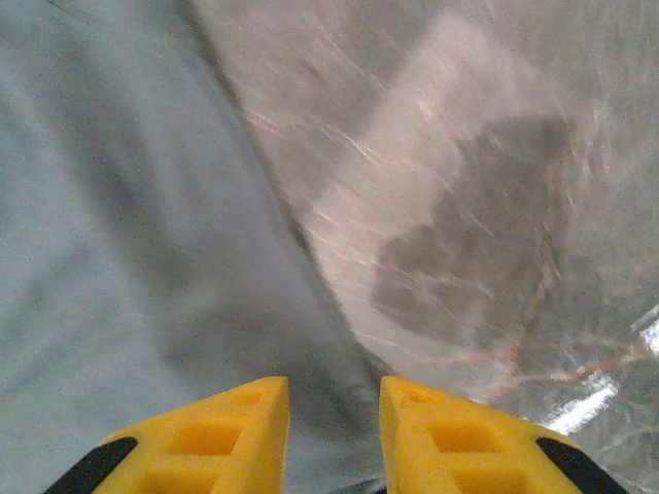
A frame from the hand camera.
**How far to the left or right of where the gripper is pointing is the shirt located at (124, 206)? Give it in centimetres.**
Left: 8.8 cm

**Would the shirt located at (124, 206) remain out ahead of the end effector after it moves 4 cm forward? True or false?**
True

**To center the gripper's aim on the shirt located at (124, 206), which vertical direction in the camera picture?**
Up

